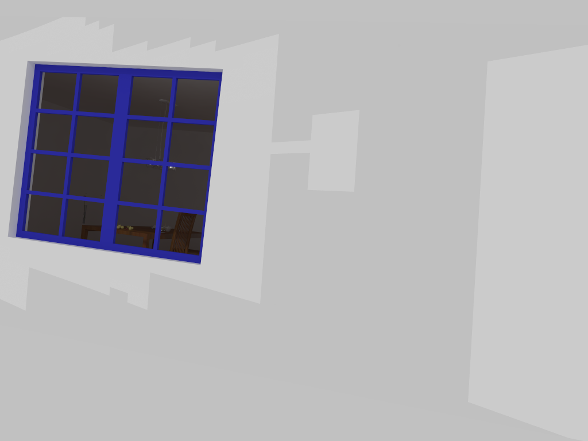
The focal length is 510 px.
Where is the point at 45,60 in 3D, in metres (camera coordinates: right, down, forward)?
(-1.99, -1.28, 4.06)

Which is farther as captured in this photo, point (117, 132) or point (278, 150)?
point (117, 132)

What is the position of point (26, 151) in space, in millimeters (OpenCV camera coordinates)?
(-2205, -570, 4191)

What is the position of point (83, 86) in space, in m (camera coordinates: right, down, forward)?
(-2.73, -1.73, 6.60)

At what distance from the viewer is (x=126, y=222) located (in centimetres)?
971

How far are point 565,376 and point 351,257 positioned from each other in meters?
1.48

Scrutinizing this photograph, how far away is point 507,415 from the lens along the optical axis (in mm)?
3165

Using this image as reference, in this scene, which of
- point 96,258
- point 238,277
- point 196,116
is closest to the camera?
point 238,277

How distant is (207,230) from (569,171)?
7.91ft

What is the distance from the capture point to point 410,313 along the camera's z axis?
10.9 ft

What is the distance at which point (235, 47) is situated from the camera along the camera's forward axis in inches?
144

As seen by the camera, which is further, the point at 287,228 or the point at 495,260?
the point at 287,228

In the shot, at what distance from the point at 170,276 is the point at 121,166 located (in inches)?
37.9

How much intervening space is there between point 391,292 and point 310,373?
0.79m

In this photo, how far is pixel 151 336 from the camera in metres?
3.78

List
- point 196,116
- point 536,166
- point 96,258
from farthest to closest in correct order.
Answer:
point 196,116
point 96,258
point 536,166

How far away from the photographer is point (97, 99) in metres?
7.33

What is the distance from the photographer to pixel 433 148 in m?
3.31

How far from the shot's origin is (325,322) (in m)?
3.46

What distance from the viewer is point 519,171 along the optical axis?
3178 millimetres

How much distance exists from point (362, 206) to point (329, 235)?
11.8 inches

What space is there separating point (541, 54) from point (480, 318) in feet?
5.54
